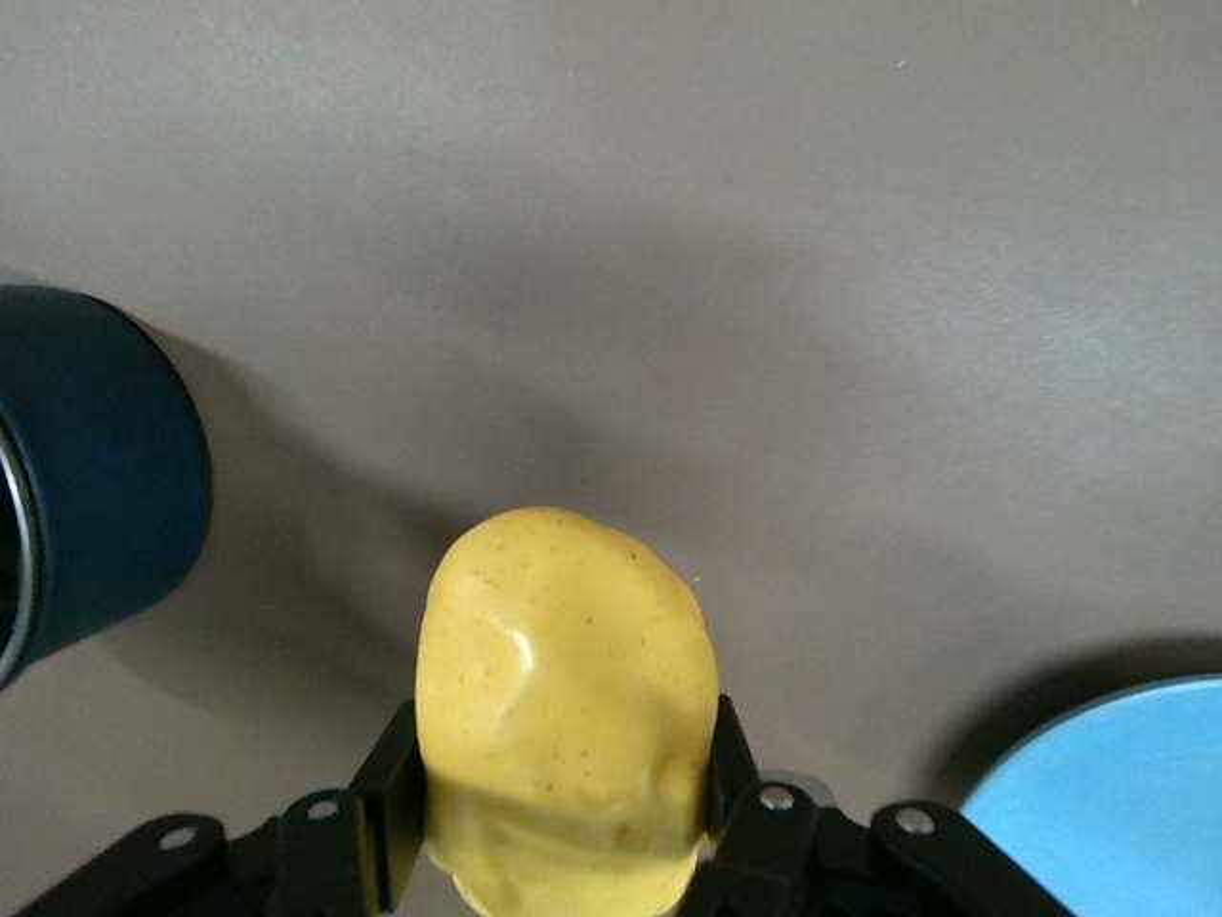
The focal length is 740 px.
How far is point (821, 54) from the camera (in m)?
0.237
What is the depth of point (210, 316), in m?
0.313
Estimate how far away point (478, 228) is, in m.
0.277
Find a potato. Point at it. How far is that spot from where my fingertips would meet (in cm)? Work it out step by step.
Where the fingertips would meet: pixel (567, 730), depth ~ 16.4 cm
Potato: pixel (566, 669), depth ~ 12.5 cm
Forward = object depth - fingertip depth = 12.5 - 16.4 = -3.9 cm
Right of the fingertips ~ 0.2 cm
Down from the fingertips ~ -2.5 cm
Distance = sqrt(forward**2 + right**2 + down**2) = sqrt((-3.9)**2 + 0.2**2 + (-2.5)**2) = 4.6 cm
